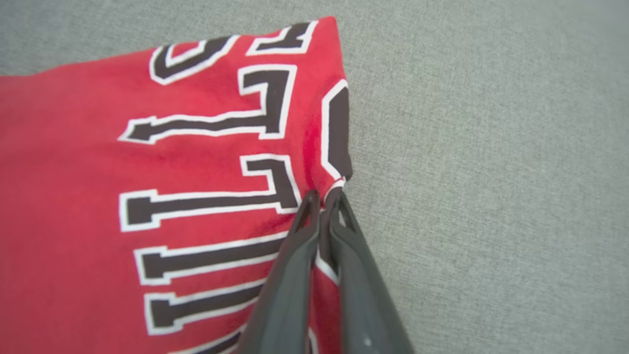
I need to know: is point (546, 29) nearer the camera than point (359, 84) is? Nope
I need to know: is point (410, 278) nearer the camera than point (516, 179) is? Yep
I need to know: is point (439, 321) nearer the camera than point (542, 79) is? Yep
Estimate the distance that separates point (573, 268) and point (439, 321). About 10.3 centimetres
